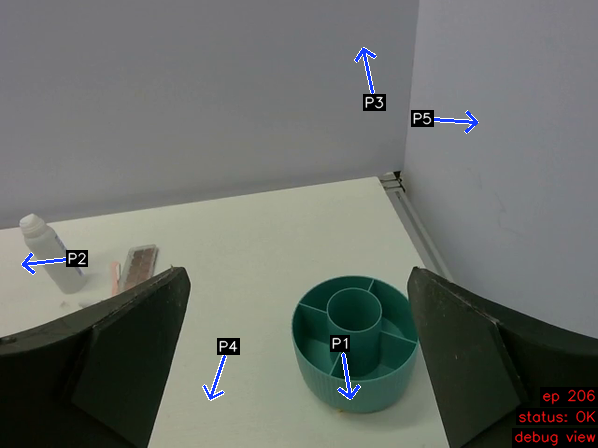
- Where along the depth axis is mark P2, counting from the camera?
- I'd say 71.5 cm.
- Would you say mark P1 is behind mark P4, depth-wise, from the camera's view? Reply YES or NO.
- NO
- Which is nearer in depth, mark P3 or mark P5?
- Mark P5 is the nearer one.
